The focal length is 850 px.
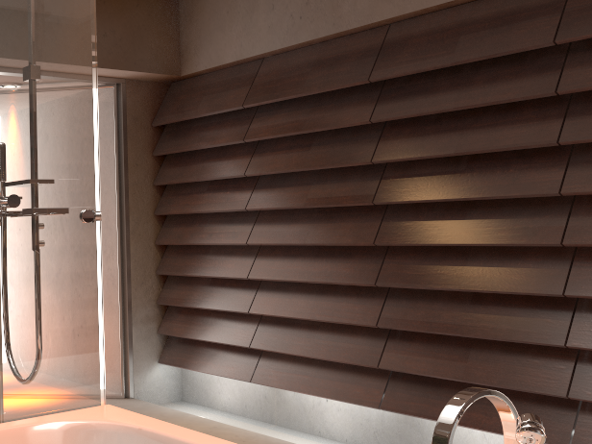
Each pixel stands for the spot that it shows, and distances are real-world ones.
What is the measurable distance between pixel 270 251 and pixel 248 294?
30cm

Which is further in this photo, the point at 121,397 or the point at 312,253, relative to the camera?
the point at 121,397

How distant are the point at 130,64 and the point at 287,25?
44.0 inches

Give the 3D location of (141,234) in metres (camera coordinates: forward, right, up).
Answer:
(5.39, -0.98, -0.08)

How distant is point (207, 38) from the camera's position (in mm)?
5075

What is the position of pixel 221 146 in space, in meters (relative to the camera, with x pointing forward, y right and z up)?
(5.04, -0.44, 0.45)

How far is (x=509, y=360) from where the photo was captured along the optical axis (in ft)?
11.3

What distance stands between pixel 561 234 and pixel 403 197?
2.64 feet

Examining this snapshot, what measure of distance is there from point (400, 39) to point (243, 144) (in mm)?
1288

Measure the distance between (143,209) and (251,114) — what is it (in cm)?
109

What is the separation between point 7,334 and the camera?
257 cm

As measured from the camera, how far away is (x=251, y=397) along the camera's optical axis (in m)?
4.99

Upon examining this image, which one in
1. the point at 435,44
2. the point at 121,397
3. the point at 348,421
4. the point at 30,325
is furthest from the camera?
the point at 121,397

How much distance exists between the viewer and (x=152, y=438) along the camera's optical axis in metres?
2.38

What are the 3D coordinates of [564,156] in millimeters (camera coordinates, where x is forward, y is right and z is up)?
(3259, 1027, 252)

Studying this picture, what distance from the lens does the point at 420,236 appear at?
3.74 metres

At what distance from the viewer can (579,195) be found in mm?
3239

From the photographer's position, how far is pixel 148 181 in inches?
214

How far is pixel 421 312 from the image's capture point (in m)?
3.78

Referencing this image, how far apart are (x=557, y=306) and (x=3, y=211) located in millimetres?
2057

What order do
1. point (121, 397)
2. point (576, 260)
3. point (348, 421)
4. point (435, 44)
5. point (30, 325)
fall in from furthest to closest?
point (121, 397)
point (348, 421)
point (435, 44)
point (576, 260)
point (30, 325)

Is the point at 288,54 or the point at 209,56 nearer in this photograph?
the point at 288,54

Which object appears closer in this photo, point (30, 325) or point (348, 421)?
point (30, 325)
